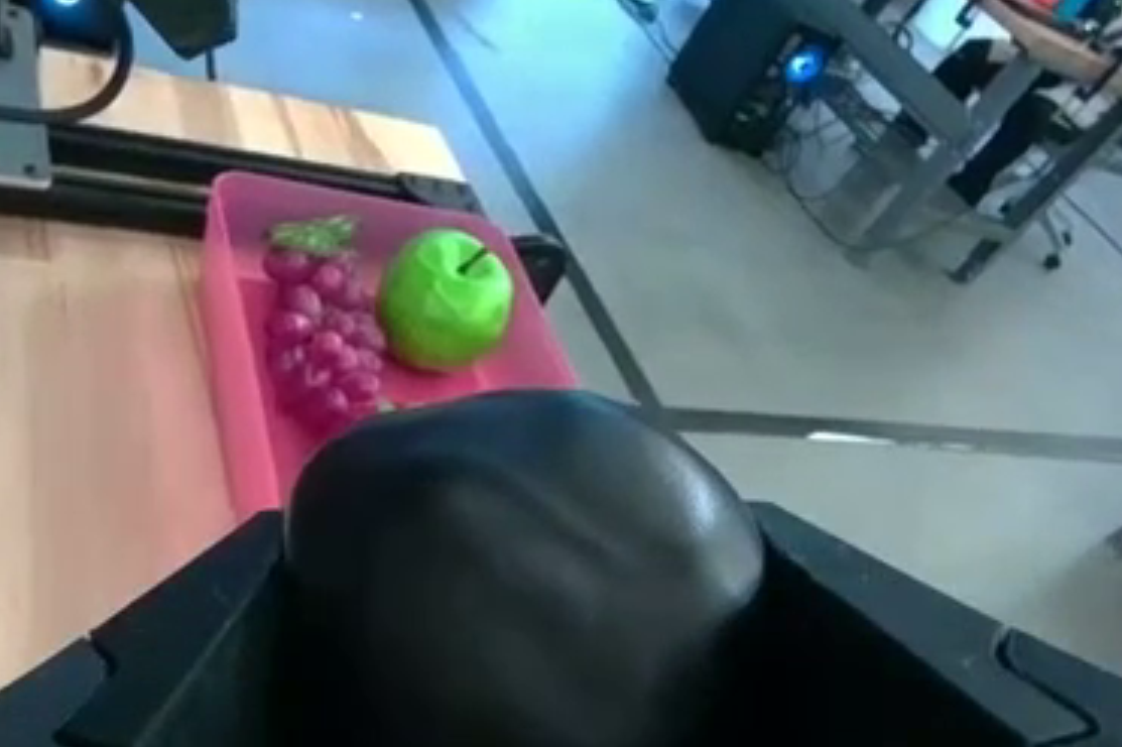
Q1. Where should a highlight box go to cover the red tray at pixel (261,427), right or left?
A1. left

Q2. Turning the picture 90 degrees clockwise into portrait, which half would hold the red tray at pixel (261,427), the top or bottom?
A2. top

